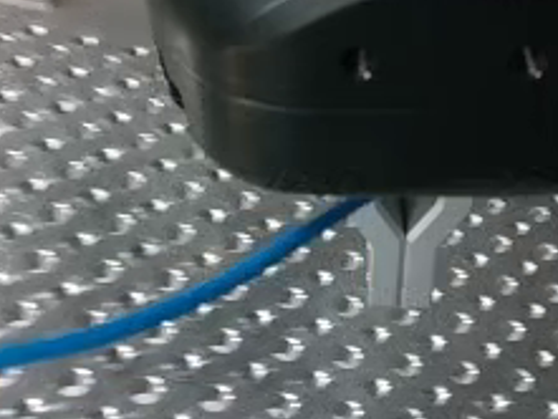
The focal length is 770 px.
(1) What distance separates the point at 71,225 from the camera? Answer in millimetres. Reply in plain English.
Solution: From the lens, the point at 71,225 is about 259 mm away.
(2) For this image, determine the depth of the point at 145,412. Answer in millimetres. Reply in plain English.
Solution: The point at 145,412 lies at roughly 220 mm from the camera.
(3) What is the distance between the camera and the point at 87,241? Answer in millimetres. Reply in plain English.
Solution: The camera sees the point at 87,241 at a depth of 258 mm.
